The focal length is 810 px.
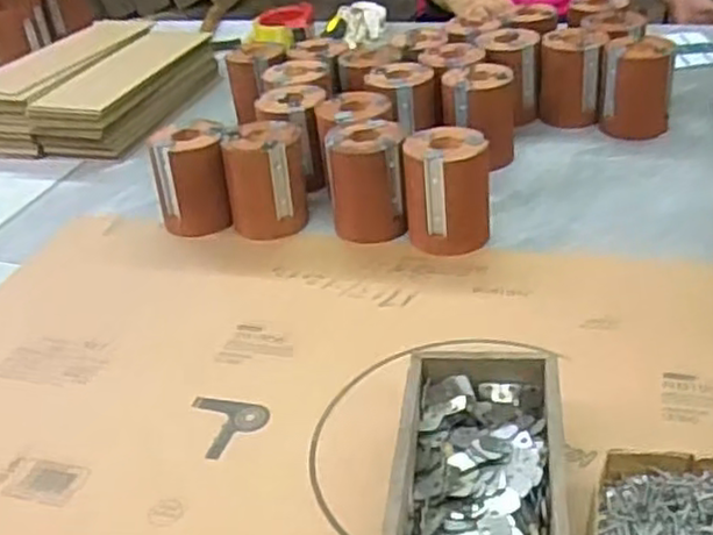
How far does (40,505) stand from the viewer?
0.55 meters

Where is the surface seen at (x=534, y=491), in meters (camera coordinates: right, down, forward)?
(0.107, 0.135, 0.484)

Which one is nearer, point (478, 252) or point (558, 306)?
point (558, 306)

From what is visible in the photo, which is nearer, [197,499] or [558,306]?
[197,499]

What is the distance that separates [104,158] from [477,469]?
69.9cm

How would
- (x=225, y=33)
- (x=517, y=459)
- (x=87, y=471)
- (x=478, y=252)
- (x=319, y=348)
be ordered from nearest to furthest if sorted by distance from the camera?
(x=517, y=459) → (x=87, y=471) → (x=319, y=348) → (x=478, y=252) → (x=225, y=33)

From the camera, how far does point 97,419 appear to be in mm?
620

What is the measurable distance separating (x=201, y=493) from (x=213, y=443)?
0.151 ft

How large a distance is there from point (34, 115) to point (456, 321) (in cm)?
63.0

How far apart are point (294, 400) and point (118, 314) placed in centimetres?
21.7

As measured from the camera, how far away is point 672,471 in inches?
18.46

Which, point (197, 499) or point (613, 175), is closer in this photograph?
point (197, 499)

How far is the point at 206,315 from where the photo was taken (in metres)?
0.72

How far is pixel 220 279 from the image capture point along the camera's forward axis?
770 millimetres

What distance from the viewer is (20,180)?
101.2 cm

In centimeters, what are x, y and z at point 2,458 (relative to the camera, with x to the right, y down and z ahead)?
(-25.7, 13.9, 59.5)

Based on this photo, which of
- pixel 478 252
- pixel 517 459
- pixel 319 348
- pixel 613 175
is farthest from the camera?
pixel 613 175

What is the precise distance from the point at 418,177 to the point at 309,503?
326 mm

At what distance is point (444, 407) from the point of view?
0.54 metres

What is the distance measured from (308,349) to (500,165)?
1.186ft

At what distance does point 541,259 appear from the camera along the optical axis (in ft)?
2.44

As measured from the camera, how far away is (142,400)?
633mm

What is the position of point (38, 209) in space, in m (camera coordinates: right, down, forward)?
(-0.363, -0.066, 0.936)
